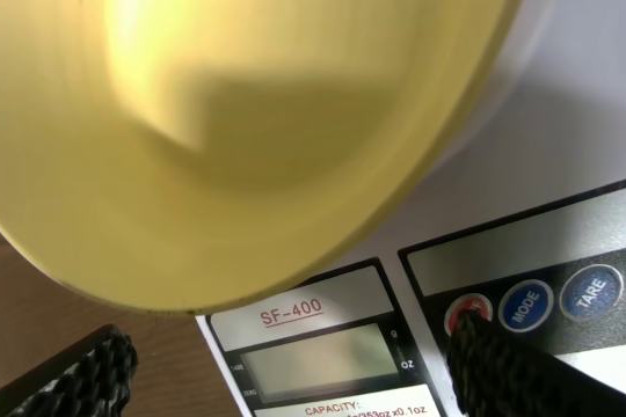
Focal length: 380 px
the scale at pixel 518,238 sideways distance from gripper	60 millimetres right.
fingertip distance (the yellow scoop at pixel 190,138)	63 millimetres.
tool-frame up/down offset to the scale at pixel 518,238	23 millimetres up.
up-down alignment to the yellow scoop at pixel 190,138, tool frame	42 millimetres up.
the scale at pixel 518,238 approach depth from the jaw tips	13 millimetres.
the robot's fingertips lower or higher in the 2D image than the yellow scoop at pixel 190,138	Lower.
